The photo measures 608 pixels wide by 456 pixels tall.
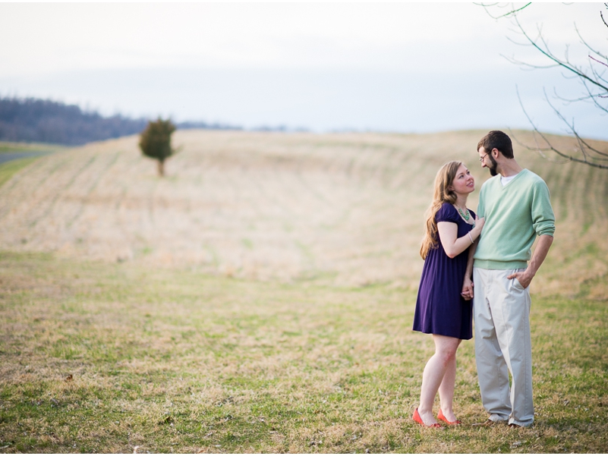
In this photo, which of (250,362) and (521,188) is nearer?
(521,188)

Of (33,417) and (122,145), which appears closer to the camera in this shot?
(33,417)

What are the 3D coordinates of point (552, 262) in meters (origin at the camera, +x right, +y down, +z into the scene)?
(8.03, 1.10, 14.51)

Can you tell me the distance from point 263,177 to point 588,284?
27985 millimetres

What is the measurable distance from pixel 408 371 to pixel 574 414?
1.94 m

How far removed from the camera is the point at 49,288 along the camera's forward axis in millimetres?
9898

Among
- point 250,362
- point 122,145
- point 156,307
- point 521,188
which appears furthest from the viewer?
point 122,145

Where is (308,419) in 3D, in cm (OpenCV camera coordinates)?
(4, 191, 443)

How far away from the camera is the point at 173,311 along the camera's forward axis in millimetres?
8798

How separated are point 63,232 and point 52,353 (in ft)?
46.4

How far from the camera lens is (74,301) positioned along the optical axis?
8956 mm

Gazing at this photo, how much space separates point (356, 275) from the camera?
13.3 m

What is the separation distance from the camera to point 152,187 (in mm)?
31387

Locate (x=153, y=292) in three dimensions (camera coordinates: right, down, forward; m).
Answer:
(-3.51, 1.50, 10.32)

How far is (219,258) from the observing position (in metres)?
15.3

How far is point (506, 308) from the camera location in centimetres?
393

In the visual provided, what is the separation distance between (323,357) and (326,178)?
3081 cm

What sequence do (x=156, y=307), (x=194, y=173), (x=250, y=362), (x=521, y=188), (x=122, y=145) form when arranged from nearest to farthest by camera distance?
(x=521, y=188)
(x=250, y=362)
(x=156, y=307)
(x=194, y=173)
(x=122, y=145)

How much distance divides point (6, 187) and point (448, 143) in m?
42.2

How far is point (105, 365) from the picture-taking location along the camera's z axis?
5736mm

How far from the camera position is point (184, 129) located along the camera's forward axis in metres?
70.0

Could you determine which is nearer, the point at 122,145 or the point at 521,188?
the point at 521,188

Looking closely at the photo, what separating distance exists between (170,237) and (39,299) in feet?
31.6
